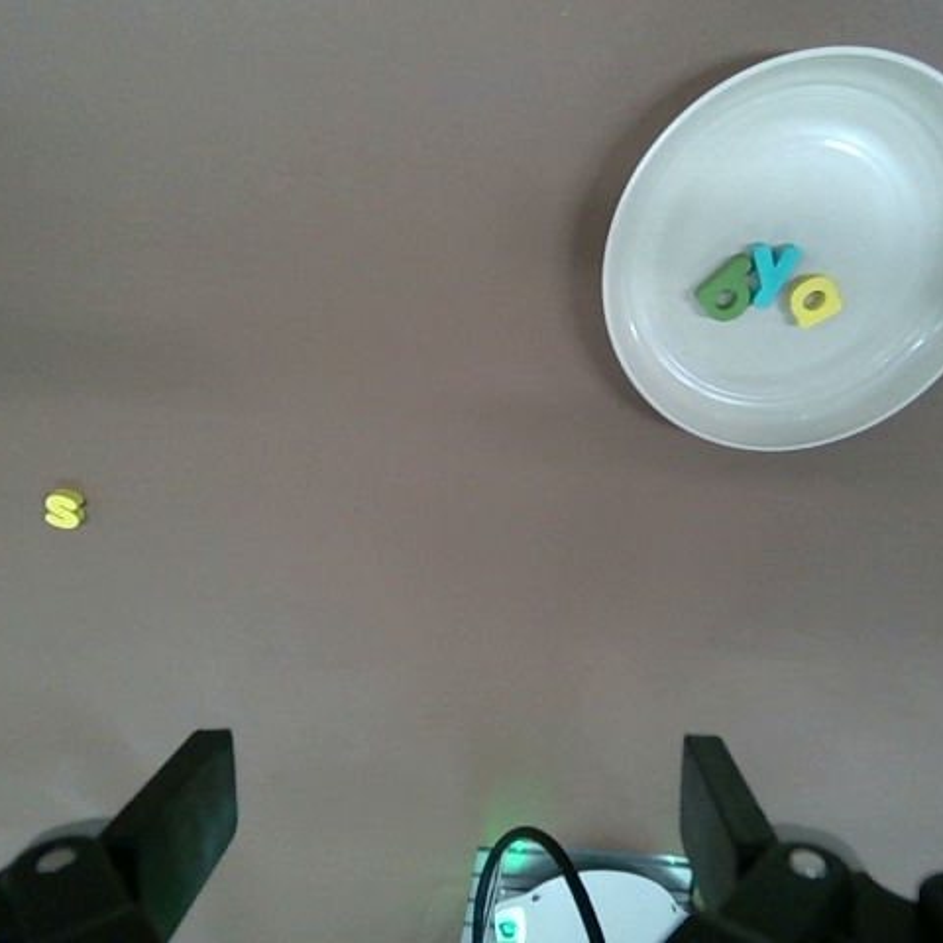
<question>What planar move lines the claw up with the plate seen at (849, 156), no forward motion?
(A) 0.175 m right, 0.189 m down
(B) 0.175 m right, 0.189 m up
(C) 0.175 m left, 0.189 m up
(D) 0.175 m left, 0.189 m down</question>
<answer>(B)</answer>
<question>What advance is still needed to bring the fingertips level with the plate?
(A) 0.477 m
(B) 0.326 m
(C) 0.153 m
(D) 0.223 m</question>
<answer>(D)</answer>
